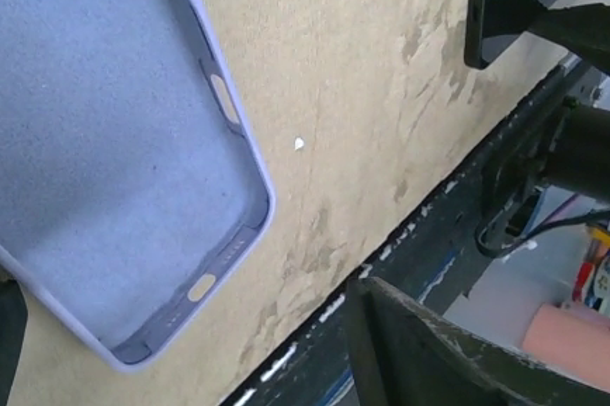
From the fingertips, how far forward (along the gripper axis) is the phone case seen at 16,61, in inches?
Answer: About 1.0 in along the axis.
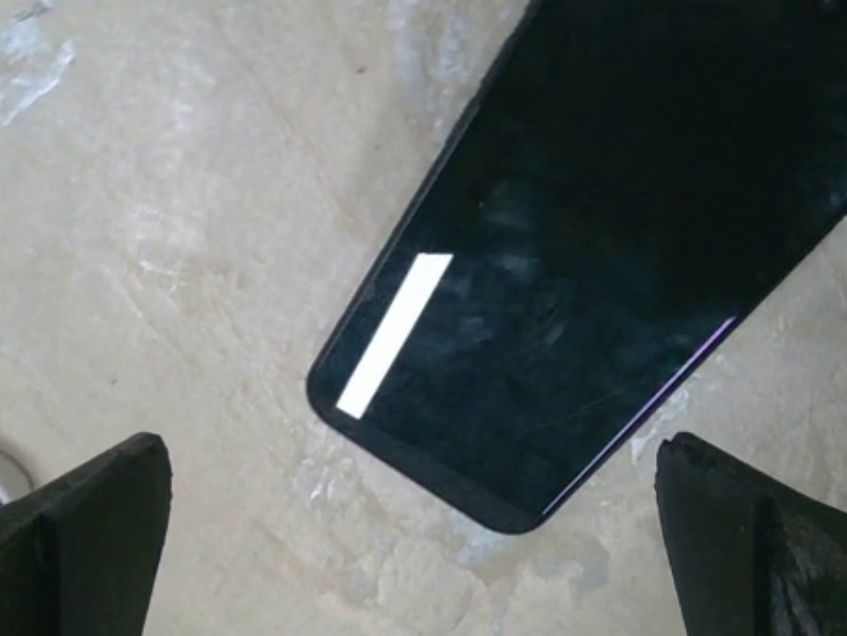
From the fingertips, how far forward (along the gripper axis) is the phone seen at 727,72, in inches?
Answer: About 2.1 in along the axis.
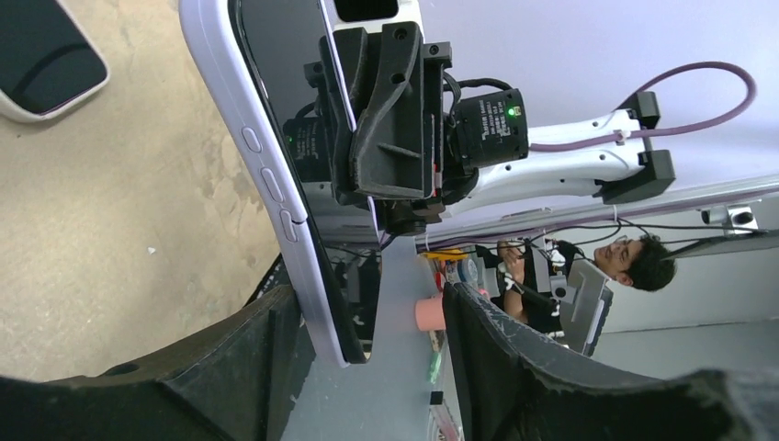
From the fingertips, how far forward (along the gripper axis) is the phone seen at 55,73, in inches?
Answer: About 5.5 in along the axis.
